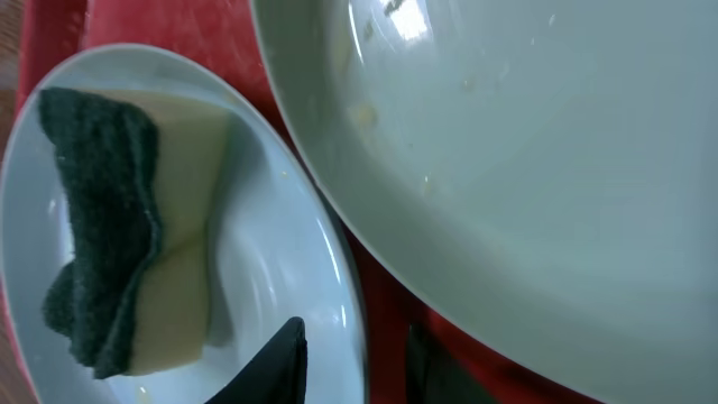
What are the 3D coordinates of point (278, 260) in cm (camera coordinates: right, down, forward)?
(-2.6, 2.0, 12.1)

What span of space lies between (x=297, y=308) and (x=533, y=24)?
0.104 meters

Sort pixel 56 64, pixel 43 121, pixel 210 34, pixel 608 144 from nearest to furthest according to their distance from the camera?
pixel 608 144 → pixel 43 121 → pixel 210 34 → pixel 56 64

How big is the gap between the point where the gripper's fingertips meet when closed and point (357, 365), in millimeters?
22

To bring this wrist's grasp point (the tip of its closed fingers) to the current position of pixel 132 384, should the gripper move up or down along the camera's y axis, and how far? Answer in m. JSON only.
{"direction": "down", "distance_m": 0.050}

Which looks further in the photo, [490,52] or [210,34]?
[210,34]

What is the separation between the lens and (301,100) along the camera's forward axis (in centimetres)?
9.6

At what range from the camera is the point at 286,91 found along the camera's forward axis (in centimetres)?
9.3

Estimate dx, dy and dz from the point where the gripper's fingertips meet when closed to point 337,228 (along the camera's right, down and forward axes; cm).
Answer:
(-0.5, -2.7, 1.5)

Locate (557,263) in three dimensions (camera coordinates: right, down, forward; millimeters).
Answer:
(49, 15, 89)

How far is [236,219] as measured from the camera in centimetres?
12.7

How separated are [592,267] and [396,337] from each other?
55mm

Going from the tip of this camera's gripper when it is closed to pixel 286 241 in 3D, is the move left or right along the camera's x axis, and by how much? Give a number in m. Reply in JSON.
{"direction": "left", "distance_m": 0.022}

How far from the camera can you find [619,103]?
7.9cm

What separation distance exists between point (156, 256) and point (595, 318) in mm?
126

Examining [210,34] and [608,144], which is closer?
[608,144]

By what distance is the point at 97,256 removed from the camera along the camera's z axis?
0.109 metres

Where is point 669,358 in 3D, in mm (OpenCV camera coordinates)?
(68, 34, 78)

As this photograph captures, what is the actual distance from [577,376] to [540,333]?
11 millimetres

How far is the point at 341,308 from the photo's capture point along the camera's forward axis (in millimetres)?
112

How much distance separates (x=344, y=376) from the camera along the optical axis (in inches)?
4.46

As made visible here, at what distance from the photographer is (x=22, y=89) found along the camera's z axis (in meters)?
0.159

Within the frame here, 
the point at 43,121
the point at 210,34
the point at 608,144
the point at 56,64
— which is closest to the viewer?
the point at 608,144

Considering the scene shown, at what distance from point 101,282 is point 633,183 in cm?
14.6

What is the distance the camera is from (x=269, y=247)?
12.2 cm

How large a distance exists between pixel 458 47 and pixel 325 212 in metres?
0.058

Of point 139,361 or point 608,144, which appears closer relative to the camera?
point 608,144
